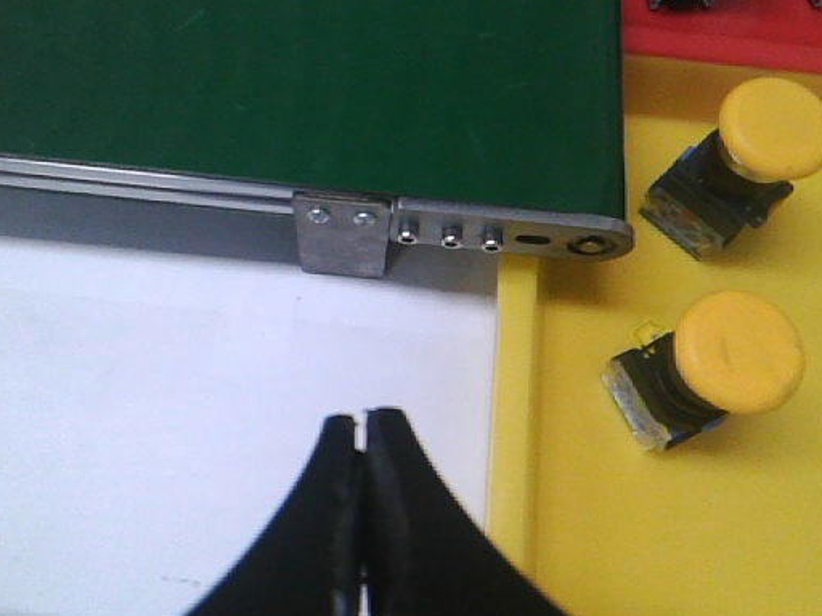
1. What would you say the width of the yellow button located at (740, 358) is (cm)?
3.7 centimetres
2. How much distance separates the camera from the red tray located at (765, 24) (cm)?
37.5 centimetres
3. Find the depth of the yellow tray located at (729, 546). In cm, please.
28.8 centimetres
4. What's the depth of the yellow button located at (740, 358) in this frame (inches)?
9.3 inches
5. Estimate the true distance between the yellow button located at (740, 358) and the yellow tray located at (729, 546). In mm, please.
92 millimetres
